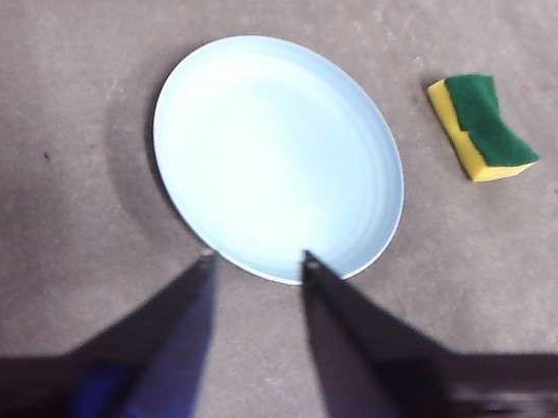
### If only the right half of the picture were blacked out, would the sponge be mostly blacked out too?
yes

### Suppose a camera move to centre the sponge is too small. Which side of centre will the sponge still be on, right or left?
right

